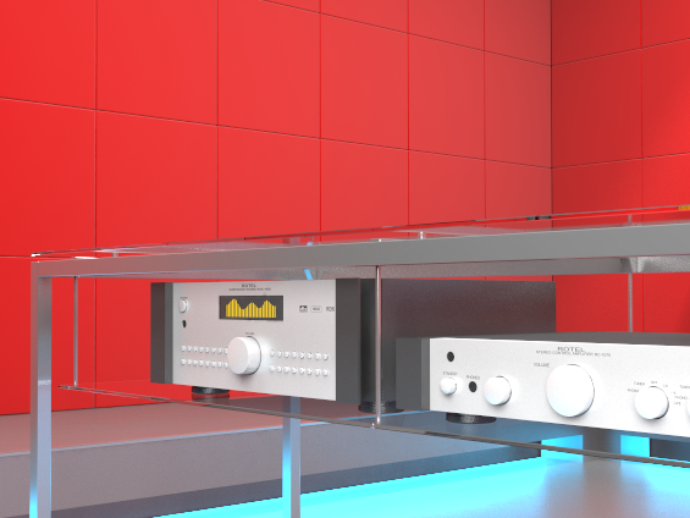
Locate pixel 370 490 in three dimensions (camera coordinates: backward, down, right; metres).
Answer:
(-3.47, 0.74, 0.08)

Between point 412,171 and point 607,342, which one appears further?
point 412,171

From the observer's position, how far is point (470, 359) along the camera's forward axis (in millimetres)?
1107

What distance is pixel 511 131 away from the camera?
5110 mm

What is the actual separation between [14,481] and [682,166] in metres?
3.32

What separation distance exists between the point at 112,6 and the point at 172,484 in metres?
1.71

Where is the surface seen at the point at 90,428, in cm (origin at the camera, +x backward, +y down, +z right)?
(-304, 48, -72)

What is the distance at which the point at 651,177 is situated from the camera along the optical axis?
490 cm

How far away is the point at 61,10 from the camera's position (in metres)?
3.55

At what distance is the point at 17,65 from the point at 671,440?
288 centimetres

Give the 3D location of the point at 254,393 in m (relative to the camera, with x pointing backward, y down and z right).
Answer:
(-1.53, 0.19, -0.13)

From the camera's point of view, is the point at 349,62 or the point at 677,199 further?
the point at 677,199

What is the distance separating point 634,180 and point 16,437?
3.17m

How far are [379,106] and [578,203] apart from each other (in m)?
1.23

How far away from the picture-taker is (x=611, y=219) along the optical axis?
38.5 inches

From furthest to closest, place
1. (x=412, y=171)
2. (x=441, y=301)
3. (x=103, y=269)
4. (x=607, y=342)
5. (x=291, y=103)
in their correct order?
(x=412, y=171) > (x=291, y=103) > (x=103, y=269) > (x=441, y=301) > (x=607, y=342)

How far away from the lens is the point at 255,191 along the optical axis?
4.08 m

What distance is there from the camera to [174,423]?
3.16m

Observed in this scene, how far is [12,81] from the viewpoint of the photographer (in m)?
3.43

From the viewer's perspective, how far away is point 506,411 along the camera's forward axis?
107cm

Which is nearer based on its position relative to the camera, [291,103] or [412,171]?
[291,103]

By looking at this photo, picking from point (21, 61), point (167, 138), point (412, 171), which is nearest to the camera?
point (21, 61)

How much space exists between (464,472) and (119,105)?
1.76 metres
